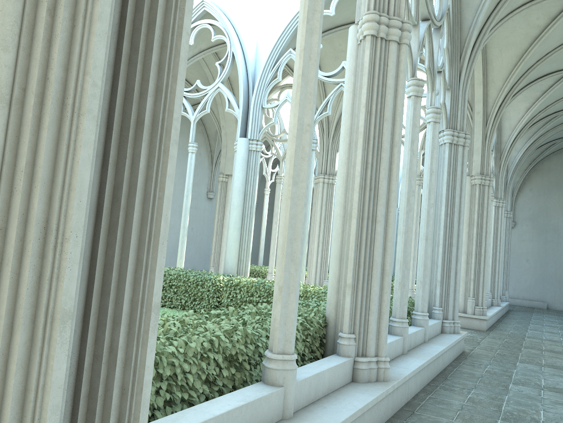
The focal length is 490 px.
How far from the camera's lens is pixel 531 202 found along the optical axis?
24.0m

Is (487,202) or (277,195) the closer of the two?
(487,202)

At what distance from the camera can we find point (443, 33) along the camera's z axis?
8986mm

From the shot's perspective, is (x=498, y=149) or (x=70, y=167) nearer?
(x=70, y=167)

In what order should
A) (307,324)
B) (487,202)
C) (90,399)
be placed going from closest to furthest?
(90,399) → (307,324) → (487,202)

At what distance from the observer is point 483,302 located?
12924 mm

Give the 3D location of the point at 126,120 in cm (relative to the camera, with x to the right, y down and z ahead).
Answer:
(-62, -36, 194)

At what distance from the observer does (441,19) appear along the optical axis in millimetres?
8067

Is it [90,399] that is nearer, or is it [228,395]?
[90,399]

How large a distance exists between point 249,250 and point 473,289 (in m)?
6.13

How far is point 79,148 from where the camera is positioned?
1.59 meters

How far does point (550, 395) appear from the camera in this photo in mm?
6370

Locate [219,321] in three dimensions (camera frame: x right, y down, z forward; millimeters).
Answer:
(-520, 928, 4102)

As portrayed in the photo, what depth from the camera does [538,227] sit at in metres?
23.7

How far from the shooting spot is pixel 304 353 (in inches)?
184

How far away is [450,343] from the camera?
7.63 metres

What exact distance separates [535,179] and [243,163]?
18588 millimetres

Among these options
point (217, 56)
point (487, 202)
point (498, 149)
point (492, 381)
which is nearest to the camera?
point (492, 381)

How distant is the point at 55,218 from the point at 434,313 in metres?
8.22

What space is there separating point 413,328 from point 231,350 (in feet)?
14.4

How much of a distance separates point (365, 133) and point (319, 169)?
10.7 meters

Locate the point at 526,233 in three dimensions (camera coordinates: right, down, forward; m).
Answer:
(12.07, 1.07, 23.97)

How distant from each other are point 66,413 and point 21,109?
1.11m
